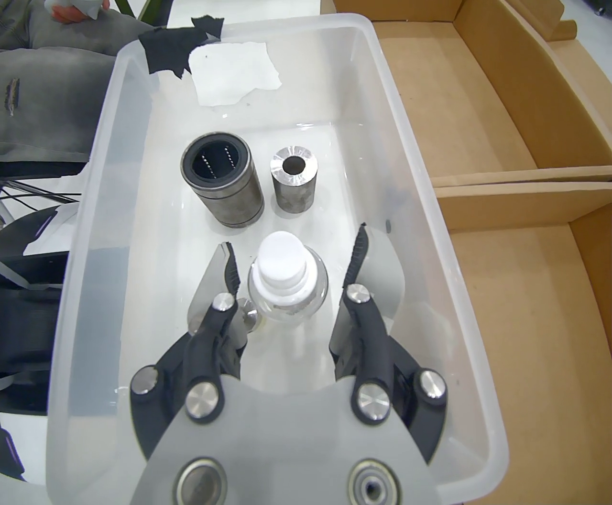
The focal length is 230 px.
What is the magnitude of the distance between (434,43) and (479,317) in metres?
0.362

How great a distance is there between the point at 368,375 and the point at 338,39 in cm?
23.5

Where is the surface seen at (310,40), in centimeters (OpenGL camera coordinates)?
(1.0, 16.6, -17.8)

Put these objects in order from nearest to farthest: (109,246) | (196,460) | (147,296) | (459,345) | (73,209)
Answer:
(196,460) → (459,345) → (109,246) → (147,296) → (73,209)

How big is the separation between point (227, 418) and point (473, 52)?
46.7 cm

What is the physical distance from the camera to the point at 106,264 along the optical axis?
0.425 ft

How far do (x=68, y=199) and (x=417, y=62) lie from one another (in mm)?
780

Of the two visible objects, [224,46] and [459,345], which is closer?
[459,345]

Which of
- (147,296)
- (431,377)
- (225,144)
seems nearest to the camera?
(431,377)

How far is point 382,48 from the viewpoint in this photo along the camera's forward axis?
29.3 centimetres

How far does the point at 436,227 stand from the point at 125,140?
20.7cm

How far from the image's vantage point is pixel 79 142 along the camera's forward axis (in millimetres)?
384

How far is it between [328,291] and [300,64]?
202 millimetres

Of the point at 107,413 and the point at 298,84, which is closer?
the point at 107,413

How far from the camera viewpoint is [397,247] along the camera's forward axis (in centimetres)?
15.2

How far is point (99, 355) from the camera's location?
117mm

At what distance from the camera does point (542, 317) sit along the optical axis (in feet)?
0.615

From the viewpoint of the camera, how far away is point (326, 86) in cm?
21.8

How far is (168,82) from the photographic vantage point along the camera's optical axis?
19.5 centimetres

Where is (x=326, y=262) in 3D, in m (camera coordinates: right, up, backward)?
(0.025, -0.018, -0.210)

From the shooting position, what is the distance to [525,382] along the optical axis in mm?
172

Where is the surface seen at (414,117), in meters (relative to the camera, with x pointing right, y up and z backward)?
(0.134, 0.146, -0.256)

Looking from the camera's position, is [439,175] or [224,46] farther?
[439,175]
